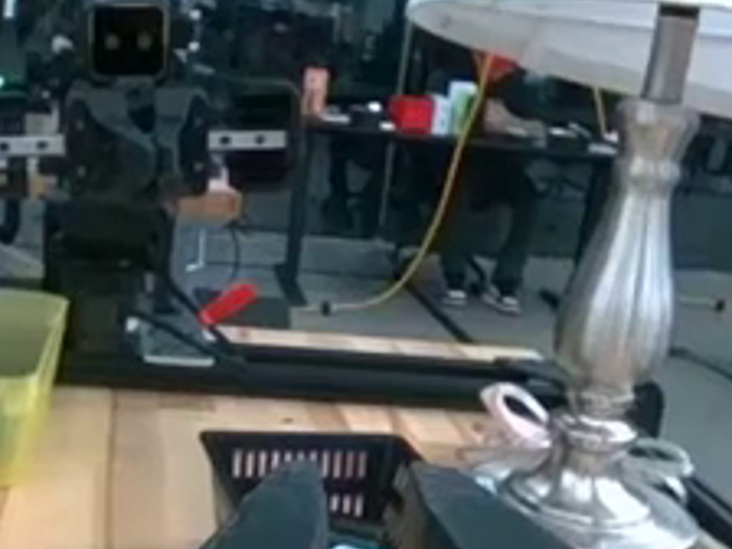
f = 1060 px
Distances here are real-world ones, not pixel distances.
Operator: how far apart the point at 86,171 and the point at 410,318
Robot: 135.8in
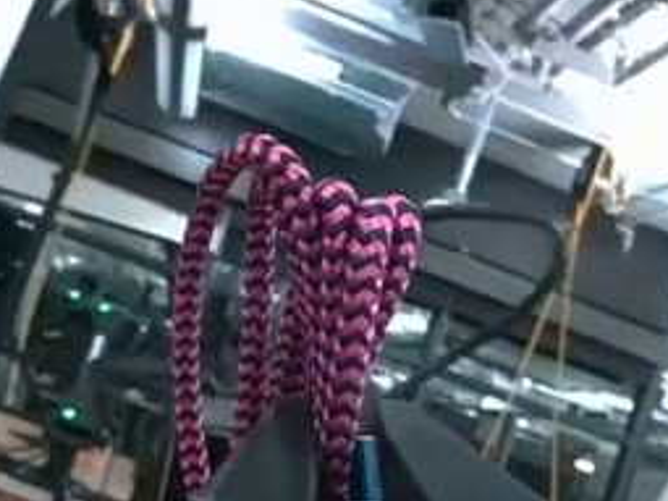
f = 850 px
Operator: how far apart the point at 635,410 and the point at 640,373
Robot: 7.4in
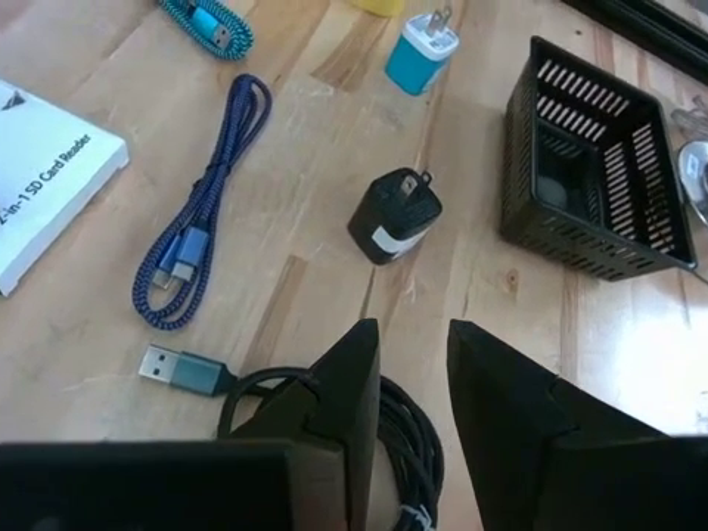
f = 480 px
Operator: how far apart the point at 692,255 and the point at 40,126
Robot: 13.3in
